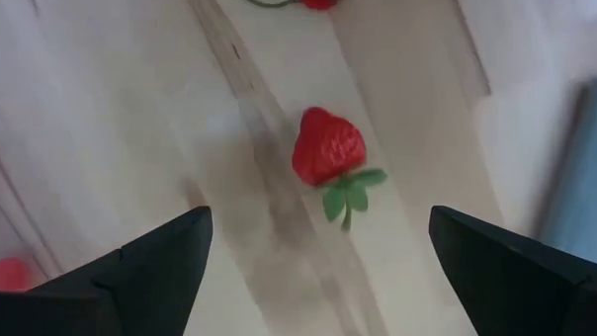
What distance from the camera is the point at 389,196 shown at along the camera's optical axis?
158 mm

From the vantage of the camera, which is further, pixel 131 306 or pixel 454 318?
pixel 454 318

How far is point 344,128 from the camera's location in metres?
0.129

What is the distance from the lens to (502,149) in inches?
6.04

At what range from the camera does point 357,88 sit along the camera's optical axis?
0.491 ft

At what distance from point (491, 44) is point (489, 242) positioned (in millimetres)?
107

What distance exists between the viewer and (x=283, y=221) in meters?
0.162

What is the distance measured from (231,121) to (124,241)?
3.31 inches

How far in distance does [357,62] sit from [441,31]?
1.59 inches

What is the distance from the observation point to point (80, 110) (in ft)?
0.504

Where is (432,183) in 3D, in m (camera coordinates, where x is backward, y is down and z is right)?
(-0.157, 0.007, 0.066)

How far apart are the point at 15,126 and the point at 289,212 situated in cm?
14.0

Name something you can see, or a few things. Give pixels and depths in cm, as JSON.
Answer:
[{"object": "red strawberry", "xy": [327, 148], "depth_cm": 12.7}]

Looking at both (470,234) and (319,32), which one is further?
(319,32)

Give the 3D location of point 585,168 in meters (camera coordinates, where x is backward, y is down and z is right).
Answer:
(-0.145, 0.000, 0.132)

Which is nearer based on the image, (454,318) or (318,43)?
(318,43)

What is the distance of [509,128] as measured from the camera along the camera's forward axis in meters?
0.152

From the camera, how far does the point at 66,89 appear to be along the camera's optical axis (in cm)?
15.2
